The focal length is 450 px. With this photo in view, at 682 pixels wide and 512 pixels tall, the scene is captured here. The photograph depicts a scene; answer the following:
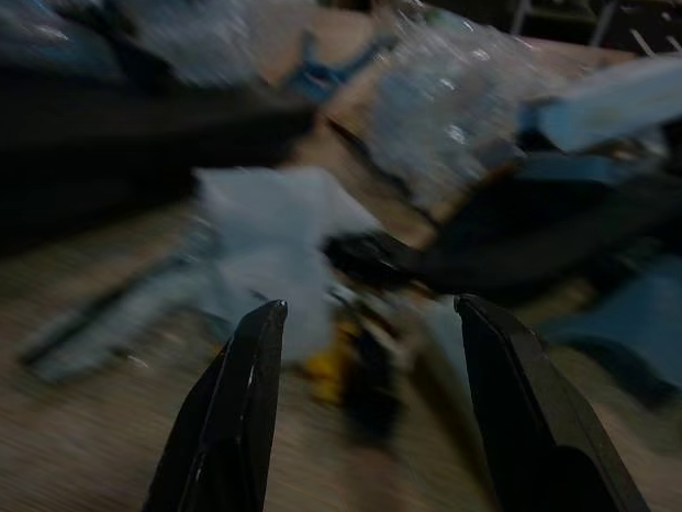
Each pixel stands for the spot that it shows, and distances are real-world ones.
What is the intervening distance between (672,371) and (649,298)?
0.03 meters

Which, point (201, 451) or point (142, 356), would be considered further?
point (142, 356)

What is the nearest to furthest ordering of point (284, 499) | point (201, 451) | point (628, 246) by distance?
point (201, 451), point (284, 499), point (628, 246)

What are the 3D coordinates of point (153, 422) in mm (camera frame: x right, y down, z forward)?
(-57, 50, 136)

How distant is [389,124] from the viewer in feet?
0.74

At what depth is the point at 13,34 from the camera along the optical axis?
0.684 ft

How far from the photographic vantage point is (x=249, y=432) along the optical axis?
73mm

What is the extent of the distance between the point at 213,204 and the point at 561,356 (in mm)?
136

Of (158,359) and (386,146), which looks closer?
(158,359)

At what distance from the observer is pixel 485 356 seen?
92 millimetres

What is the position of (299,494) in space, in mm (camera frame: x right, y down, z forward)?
(-12, 67, 126)

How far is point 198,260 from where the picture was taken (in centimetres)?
16.3

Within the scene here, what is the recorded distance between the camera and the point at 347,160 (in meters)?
0.26

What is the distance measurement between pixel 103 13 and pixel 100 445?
20.4cm

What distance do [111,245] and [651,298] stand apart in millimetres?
214

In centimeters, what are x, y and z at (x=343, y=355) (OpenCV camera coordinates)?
(0.1, 3.4, 15.4)

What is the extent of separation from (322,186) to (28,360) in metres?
0.12

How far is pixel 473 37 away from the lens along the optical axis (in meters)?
0.23

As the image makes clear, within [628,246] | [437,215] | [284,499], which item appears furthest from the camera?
[437,215]

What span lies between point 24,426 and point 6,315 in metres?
0.05

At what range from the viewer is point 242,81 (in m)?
0.23

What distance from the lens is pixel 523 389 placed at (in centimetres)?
7.6

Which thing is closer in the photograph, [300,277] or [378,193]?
[300,277]
